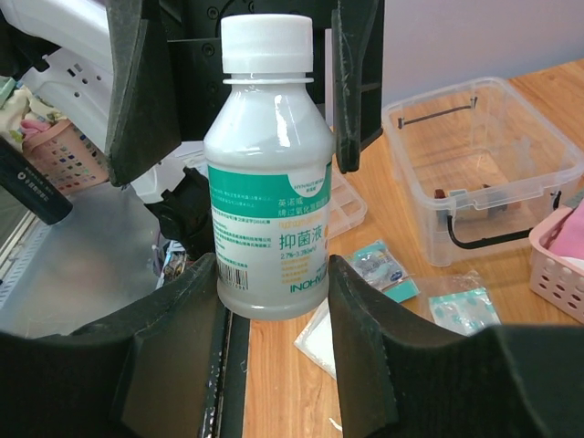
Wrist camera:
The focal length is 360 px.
Operator: Calculate the distance from the spot at pixel (305, 211) to the spot at pixel (131, 367). Measure in centimeters. Reply in plain English.
Robot: About 6.8 cm apart.
Operator: Calculate the distance from the spot at pixel (324, 401) to the spot at pixel (29, 330). Measure in centimeters. Reply in plain English.
Robot: About 51.9 cm apart.
Operator: Calculate the distance from the spot at pixel (457, 70) to the spot at pixel (578, 151). Measure in centimeters. Reply in plain English.
Robot: About 40.7 cm apart.
